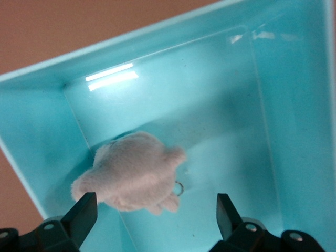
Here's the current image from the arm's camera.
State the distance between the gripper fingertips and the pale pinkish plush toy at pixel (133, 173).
~1.4 inches

